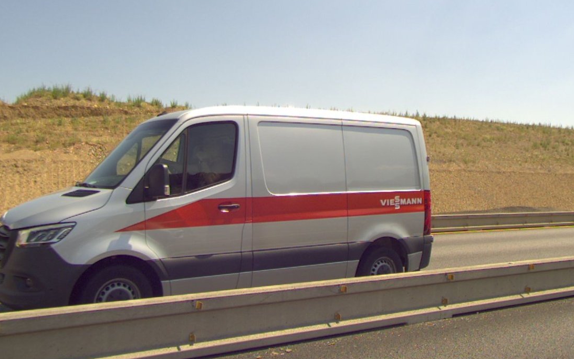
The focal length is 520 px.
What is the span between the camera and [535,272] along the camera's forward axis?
6803mm

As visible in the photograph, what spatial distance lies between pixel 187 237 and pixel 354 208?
2137 millimetres

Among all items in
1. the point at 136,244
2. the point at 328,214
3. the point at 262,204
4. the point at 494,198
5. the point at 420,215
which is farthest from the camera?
the point at 494,198

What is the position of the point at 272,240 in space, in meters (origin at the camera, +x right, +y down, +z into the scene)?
(-0.16, 0.64, 5.64)

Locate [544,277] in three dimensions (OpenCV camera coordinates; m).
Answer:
(3.39, 1.24, 6.93)

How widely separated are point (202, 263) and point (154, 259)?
1.68ft

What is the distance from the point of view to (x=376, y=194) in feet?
21.0

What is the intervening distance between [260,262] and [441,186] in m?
2.94

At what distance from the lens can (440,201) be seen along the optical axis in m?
7.00

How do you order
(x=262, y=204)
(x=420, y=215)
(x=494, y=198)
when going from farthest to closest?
(x=494, y=198) > (x=420, y=215) > (x=262, y=204)

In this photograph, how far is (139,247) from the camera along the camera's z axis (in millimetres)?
4934

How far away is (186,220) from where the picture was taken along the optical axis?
5.14 m

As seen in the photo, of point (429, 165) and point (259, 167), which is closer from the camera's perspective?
point (259, 167)

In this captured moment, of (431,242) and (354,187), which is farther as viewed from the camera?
(431,242)

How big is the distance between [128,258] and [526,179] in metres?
62.2

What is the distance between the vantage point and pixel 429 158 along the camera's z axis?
7025mm

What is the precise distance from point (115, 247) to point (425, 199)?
3984 mm

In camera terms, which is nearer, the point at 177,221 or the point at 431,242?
the point at 177,221

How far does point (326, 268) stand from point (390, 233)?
1040 millimetres

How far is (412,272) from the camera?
18.5 ft

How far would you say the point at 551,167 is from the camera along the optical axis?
66.9 m

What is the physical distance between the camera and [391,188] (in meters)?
6.53

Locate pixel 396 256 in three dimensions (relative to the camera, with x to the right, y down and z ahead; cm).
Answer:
(139, 95, 662)
